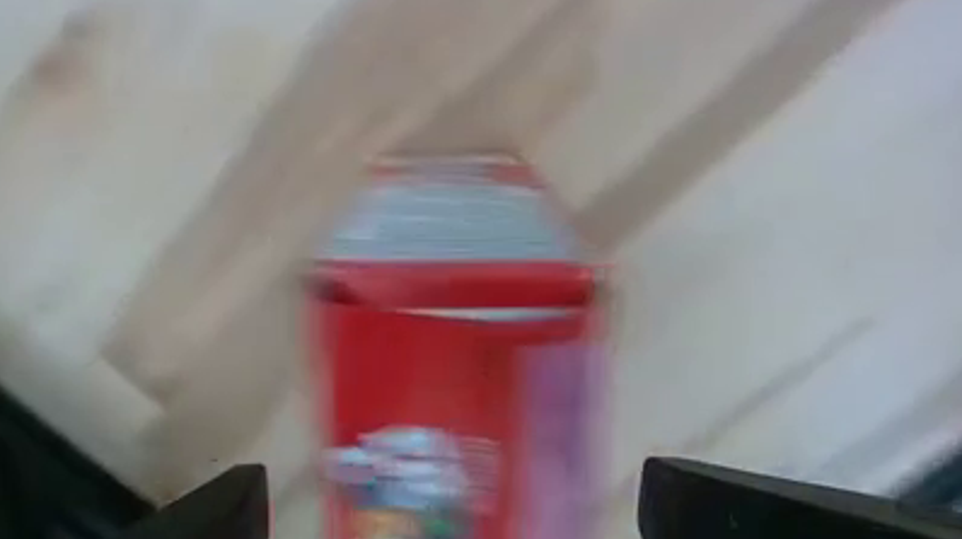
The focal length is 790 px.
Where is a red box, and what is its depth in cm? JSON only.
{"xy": [455, 279], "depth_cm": 10.1}
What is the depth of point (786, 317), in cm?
23.3
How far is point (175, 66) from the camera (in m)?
0.21
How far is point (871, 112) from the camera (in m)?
0.21
